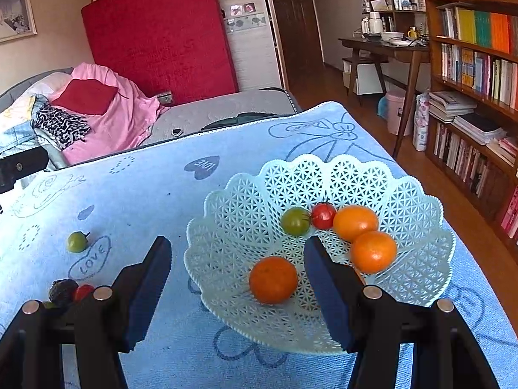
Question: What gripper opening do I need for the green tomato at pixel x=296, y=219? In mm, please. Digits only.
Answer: 29

